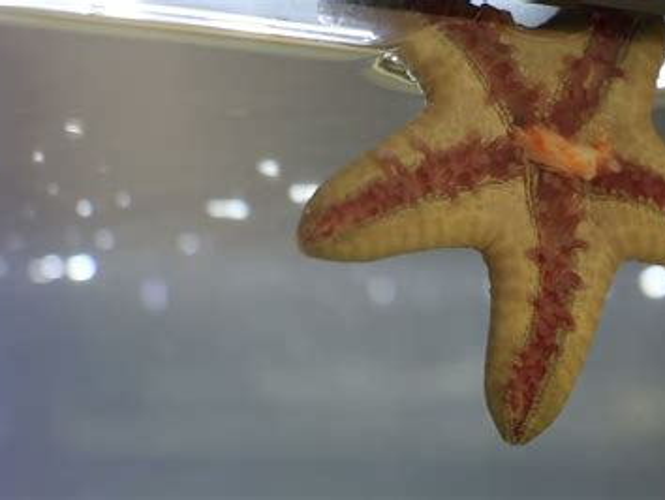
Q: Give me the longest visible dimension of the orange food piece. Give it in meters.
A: 0.031 metres
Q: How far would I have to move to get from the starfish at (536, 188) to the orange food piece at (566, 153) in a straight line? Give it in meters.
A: 0.014 metres
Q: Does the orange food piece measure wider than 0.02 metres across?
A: no
